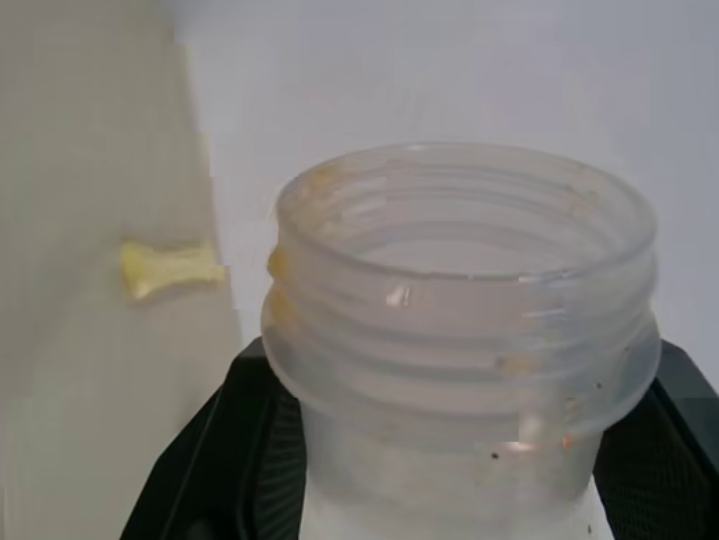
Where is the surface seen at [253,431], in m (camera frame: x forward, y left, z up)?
(0.064, 0.013, -0.019)

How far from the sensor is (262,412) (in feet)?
0.218

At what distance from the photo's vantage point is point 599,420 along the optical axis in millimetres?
68

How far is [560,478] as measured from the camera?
0.071 metres

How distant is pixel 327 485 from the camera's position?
76 millimetres

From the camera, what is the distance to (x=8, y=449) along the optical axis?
29.3 cm

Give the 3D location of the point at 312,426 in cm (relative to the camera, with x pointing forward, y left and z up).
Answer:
(7.2, 0.6, -2.1)

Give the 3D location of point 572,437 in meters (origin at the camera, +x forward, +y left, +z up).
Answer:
(0.068, -0.027, -0.021)

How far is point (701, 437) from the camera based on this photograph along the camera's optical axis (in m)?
0.061

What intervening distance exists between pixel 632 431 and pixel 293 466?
46 mm

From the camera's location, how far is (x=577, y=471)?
0.238 feet

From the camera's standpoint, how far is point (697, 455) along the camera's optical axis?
6.0cm

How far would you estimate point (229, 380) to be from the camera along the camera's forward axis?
72 mm
